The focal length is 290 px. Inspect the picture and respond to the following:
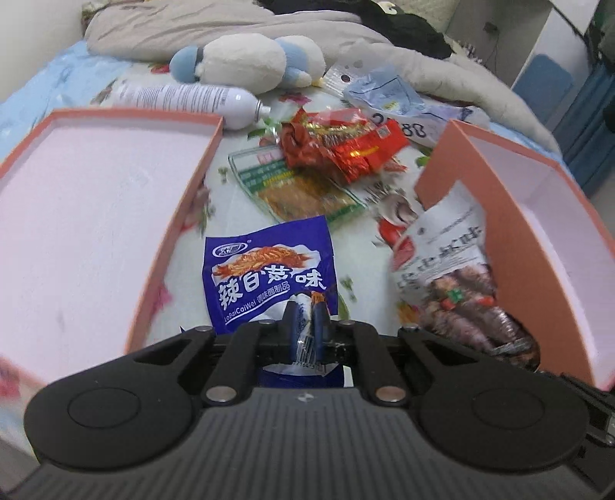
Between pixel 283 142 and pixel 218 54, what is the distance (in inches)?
6.60

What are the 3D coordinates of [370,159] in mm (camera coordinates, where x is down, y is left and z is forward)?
(-101, -75, 335)

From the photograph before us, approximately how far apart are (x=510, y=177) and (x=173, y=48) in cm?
68.2

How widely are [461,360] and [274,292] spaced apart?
10.1 cm

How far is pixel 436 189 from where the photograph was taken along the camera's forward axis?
33.5 centimetres

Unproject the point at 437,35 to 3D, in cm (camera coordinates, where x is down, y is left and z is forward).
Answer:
(-66.7, -41.6, 68.3)

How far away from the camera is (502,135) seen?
626mm

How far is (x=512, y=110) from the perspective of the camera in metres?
0.643

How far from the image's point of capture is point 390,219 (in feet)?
1.094

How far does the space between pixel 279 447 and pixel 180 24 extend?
797mm

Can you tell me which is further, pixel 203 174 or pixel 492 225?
pixel 203 174

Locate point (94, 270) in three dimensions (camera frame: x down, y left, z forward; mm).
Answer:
(26, 196, 211)

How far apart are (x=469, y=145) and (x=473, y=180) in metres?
0.041

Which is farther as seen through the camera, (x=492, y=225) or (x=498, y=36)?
(x=498, y=36)

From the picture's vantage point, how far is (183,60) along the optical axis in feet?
1.100

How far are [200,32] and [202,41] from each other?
37 mm

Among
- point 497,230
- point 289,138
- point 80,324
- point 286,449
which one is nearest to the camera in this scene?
point 286,449

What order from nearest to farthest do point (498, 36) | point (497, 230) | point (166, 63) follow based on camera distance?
point (497, 230) → point (166, 63) → point (498, 36)

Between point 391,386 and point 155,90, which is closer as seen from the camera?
point 391,386

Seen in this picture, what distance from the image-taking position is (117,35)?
47.4 centimetres

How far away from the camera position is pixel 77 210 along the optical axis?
0.239m

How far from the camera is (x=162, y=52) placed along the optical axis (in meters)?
0.449

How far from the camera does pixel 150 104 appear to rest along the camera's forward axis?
0.315 metres
